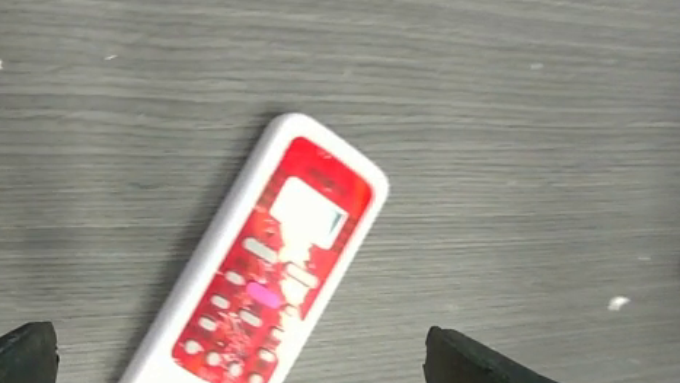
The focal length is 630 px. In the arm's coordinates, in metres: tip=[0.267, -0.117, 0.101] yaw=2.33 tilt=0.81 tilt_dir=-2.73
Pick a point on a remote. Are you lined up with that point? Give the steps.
Remote: at (201, 382)
Going straight down, the gripper lands at: (157, 285)
Error right in the image: about 0.013 m
Error up in the image: about -0.034 m
Image right, in the arm's axes = (cos(yaw), sin(yaw)) = (cos(2.33), sin(2.33)) = (-0.688, 0.725)
Image up, in the arm's axes = (-sin(yaw), cos(yaw)) = (-0.725, -0.688)
Move = error right * image right + error up * image up = 0.013 * (-0.688, 0.725) + (-0.034) * (-0.725, -0.688) = (0.016, 0.033) m
New position = tip + move = (0.267, -0.117) + (0.016, 0.033) = (0.283, -0.084) m
Length of the move = sqrt(0.016^2 + 0.033^2) = 0.037 m
Lined up (within 0.02 m)? 0.037 >= 0.02, so no
